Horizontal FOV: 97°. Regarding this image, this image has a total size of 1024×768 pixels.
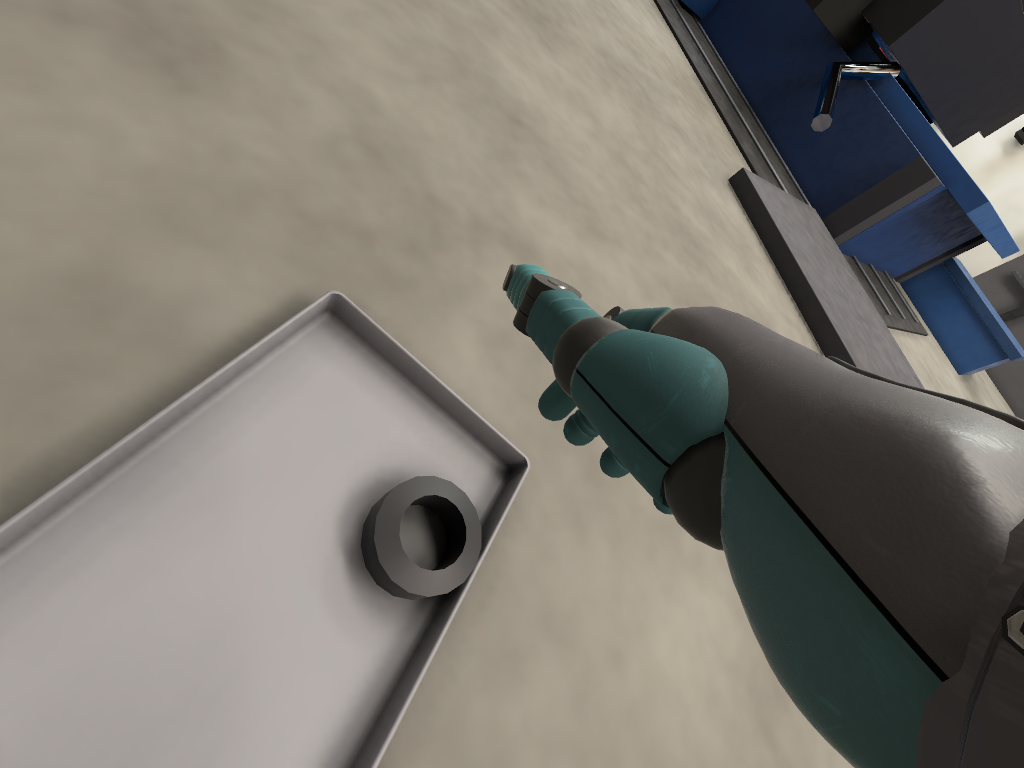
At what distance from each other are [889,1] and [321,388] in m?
2.20

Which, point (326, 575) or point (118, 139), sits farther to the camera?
point (118, 139)

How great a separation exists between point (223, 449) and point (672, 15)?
2391 millimetres

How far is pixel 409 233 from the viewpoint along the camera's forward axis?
0.52 metres

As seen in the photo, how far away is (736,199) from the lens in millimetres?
1329

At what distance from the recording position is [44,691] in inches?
9.16

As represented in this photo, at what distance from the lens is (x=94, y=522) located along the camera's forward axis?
0.27 meters

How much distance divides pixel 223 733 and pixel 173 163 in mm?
435

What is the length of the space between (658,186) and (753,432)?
3.589 ft

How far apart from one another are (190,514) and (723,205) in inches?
52.96

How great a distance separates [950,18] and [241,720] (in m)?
2.41

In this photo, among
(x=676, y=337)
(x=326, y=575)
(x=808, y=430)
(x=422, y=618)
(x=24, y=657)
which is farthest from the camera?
(x=422, y=618)

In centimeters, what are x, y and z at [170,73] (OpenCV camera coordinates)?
(-32.5, -29.5, 43.4)

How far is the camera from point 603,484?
1.730 ft

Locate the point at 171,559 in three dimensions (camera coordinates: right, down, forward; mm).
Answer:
(-210, 108, 282)

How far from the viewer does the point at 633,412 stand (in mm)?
89

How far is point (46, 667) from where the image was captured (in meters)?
0.24

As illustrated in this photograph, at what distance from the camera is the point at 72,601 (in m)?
0.25

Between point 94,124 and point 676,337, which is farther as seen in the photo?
point 94,124

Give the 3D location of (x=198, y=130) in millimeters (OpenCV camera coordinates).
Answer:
(-292, -236, 425)

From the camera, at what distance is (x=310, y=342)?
15.52 inches

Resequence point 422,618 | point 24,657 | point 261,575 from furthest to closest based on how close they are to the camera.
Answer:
point 422,618 → point 261,575 → point 24,657

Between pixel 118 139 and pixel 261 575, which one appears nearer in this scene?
pixel 261 575
